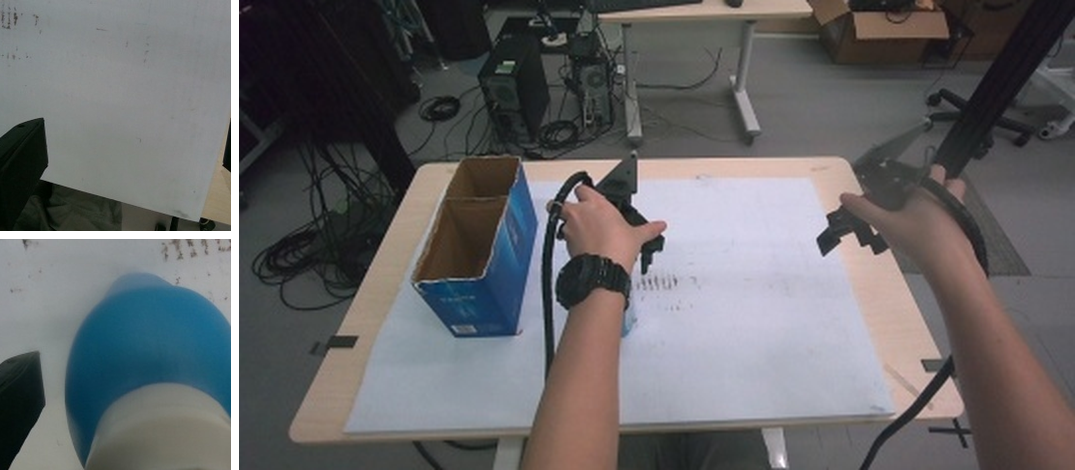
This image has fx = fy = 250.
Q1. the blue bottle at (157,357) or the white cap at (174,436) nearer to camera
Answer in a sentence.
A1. Out of the blue bottle at (157,357) and the white cap at (174,436), closest to the camera is the white cap.

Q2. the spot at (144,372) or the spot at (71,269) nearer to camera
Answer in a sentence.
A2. Out of the spot at (144,372) and the spot at (71,269), closest to the camera is the spot at (144,372).

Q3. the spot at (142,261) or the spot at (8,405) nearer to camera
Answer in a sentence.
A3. Out of the spot at (142,261) and the spot at (8,405), closest to the camera is the spot at (8,405).

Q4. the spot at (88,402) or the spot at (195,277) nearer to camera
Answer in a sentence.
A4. Out of the spot at (88,402) and the spot at (195,277), closest to the camera is the spot at (88,402).

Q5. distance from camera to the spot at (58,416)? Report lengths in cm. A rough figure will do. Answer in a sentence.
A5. The camera sees the spot at (58,416) at a depth of 26 cm.

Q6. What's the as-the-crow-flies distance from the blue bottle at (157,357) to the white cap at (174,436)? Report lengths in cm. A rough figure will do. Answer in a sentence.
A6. The segment joining the blue bottle at (157,357) and the white cap at (174,436) has a length of 3 cm.

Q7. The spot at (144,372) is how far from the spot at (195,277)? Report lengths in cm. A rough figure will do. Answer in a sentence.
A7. The spot at (195,277) and the spot at (144,372) are 16 cm apart.

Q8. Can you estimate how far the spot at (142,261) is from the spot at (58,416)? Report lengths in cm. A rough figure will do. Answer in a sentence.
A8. The distance from the spot at (58,416) to the spot at (142,261) is 17 cm.

